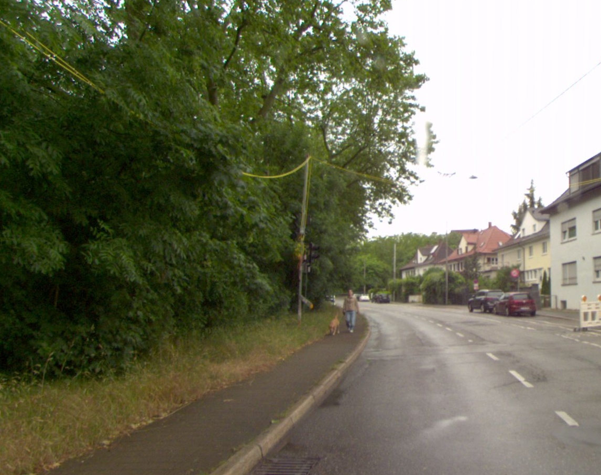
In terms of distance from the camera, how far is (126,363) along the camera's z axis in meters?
8.40

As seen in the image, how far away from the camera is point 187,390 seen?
7.08 metres

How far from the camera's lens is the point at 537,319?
76.9ft

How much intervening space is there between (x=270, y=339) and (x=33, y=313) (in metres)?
5.08

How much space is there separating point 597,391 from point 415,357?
5.46m

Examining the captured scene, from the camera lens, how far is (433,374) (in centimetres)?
911

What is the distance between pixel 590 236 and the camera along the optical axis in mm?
26258

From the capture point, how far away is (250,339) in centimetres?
1127

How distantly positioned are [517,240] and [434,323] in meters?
36.4

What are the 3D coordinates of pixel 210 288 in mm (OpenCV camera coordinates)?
(-1865, 1191, 11915)

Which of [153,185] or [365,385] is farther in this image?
[365,385]

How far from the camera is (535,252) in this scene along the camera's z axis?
4824 centimetres

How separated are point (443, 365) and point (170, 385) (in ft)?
18.6

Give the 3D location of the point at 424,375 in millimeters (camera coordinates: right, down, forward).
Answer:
(2406, 2724, 9024)

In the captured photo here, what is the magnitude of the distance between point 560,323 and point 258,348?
16126 mm

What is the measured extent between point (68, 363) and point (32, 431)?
8.67ft

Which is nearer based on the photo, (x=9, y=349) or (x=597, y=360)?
(x=9, y=349)

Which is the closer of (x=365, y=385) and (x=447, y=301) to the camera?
(x=365, y=385)

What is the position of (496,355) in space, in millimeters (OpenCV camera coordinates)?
(4934, 2951, 11151)

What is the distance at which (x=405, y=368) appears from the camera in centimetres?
1005

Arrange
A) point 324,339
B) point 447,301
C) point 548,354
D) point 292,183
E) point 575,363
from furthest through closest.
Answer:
point 447,301 → point 292,183 → point 324,339 → point 548,354 → point 575,363

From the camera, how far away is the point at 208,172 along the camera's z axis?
6.39 metres

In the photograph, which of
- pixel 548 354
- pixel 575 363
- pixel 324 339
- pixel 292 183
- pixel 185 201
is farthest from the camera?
pixel 292 183
